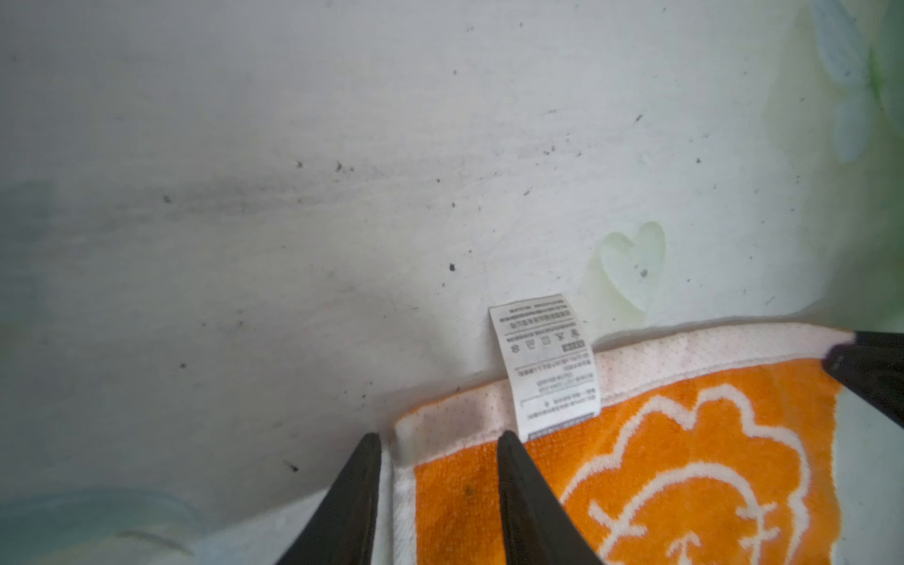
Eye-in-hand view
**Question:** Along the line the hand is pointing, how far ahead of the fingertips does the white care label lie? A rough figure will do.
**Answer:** Approx. 3 cm

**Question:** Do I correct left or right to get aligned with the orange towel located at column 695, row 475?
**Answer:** Right

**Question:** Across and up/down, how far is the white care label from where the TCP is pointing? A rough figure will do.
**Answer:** Right by 4 cm, up by 1 cm

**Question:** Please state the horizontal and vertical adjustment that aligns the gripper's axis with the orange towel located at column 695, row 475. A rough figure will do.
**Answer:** Right by 11 cm, down by 5 cm

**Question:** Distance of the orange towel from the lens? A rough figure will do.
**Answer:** Approx. 14 cm

